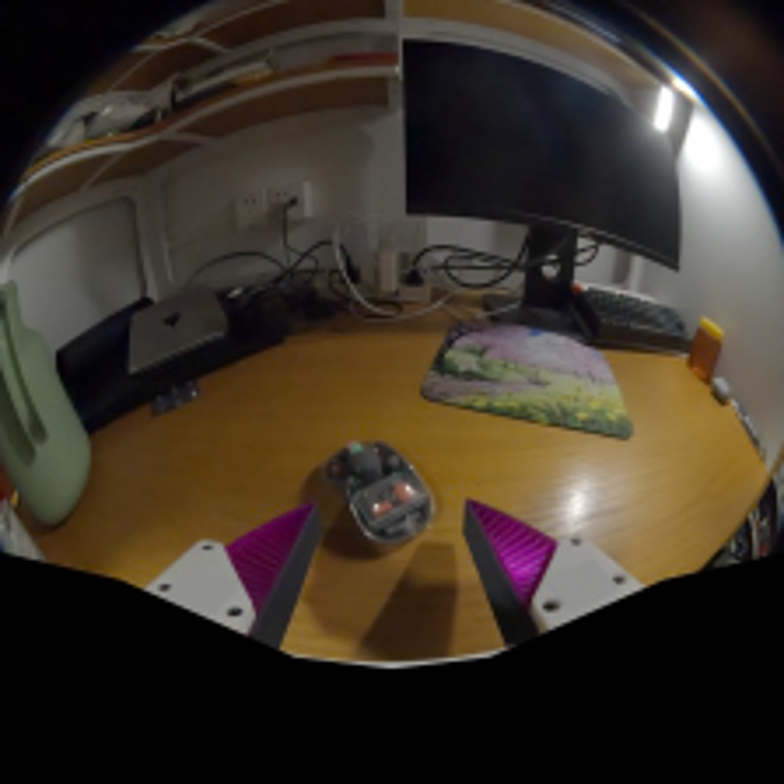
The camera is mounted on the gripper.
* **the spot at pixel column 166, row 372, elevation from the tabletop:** 2.7 centimetres
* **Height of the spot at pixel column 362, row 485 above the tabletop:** 2.5 centimetres
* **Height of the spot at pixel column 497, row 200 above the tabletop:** 21.1 centimetres
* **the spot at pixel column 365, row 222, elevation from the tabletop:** 15.0 centimetres
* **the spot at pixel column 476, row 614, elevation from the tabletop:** 0.0 centimetres
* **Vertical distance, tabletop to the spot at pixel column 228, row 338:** 3.1 centimetres
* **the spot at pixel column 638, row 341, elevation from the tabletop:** 2.3 centimetres
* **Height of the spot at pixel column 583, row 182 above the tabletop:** 27.7 centimetres
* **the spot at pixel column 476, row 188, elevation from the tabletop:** 22.6 centimetres
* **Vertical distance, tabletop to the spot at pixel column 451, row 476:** 0.0 centimetres
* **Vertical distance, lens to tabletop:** 20.5 centimetres
